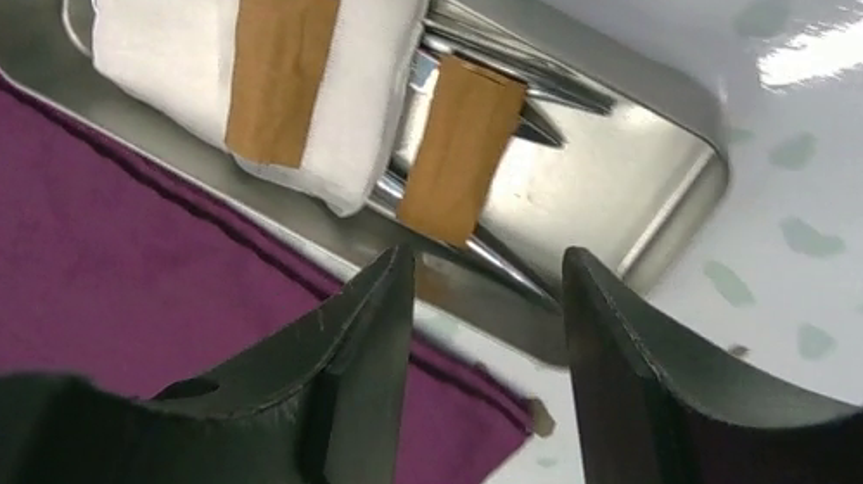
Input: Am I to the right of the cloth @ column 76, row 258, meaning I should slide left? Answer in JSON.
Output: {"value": true}
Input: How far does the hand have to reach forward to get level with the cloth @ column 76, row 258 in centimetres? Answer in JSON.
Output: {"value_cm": 6.7}
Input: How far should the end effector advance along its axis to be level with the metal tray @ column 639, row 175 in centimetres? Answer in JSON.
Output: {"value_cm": 4.4}
